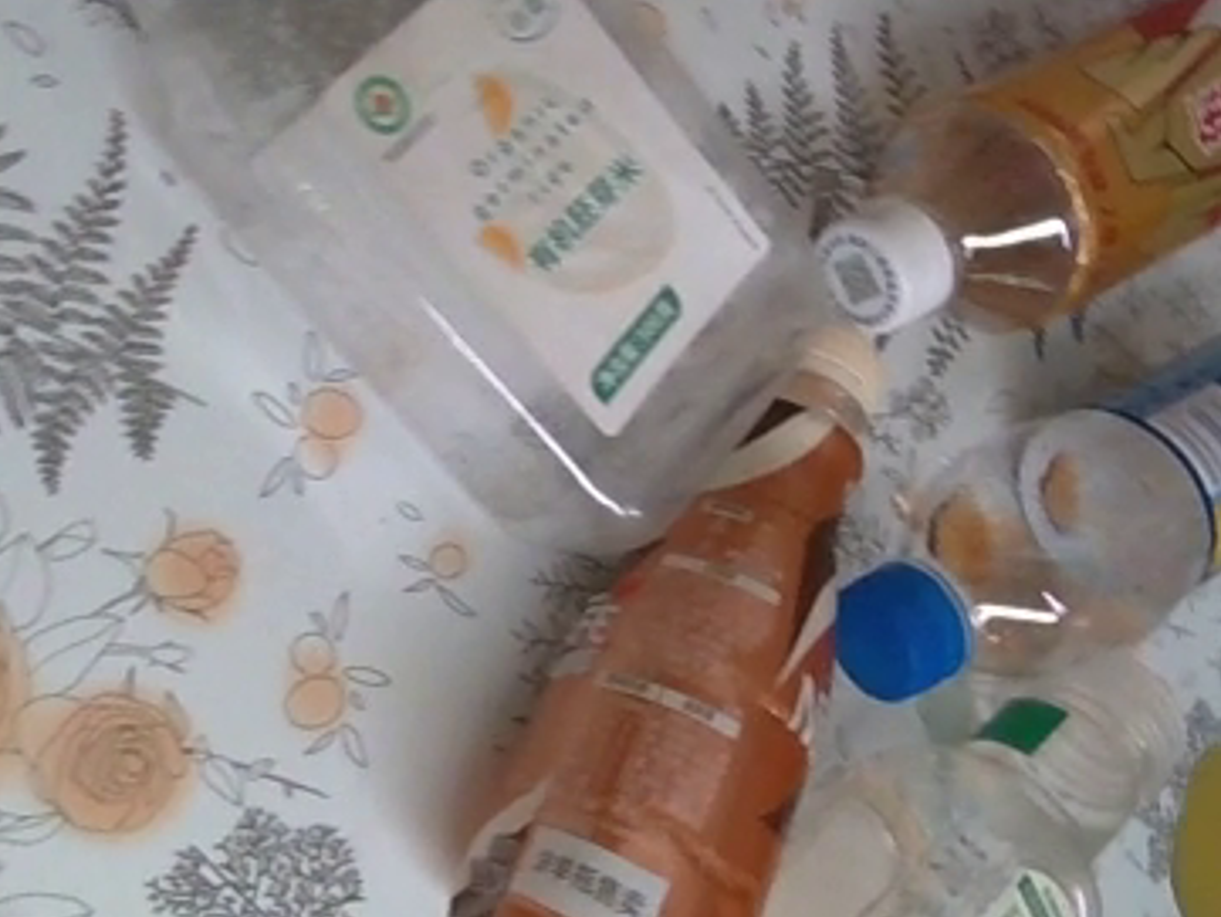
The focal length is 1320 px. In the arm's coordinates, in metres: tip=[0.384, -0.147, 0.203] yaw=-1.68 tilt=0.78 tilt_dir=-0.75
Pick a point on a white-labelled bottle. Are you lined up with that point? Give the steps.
White-labelled bottle: at (485, 177)
Spot straight below the gripper: (29, 638)
Gap right in the image ≈ 0.072 m
Gap up in the image ≈ 0.086 m
Image right, in the arm's axes = (cos(yaw), sin(yaw)) = (cos(-1.68), sin(-1.68)) = (-0.109, -0.994)
Image up, in the arm's axes = (-sin(yaw), cos(yaw)) = (0.994, -0.109)
Move = gap right · image right + gap up · image up = 0.072 · (-0.109, -0.994) + 0.086 · (0.994, -0.109) = (0.078, -0.081) m
Target = tip + move = (0.384, -0.147) + (0.078, -0.081) = (0.462, -0.228) m
Distance to move = √(0.078² + (-0.081)²) = 0.112 m
Lined up (within 0.02 m)? 0.112 ≥ 0.02, so no
